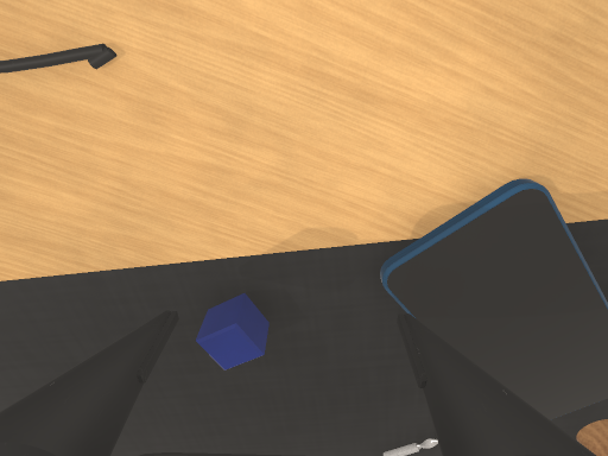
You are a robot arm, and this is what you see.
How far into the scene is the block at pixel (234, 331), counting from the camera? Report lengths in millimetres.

about 141 millimetres

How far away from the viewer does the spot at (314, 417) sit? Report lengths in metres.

about 0.209 metres

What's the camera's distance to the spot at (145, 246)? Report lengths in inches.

about 5.8 inches

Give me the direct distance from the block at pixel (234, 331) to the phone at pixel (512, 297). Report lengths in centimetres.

about 13.1 centimetres

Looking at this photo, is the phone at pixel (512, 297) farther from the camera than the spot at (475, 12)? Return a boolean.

true

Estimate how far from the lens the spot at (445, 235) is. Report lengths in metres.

about 0.134 metres

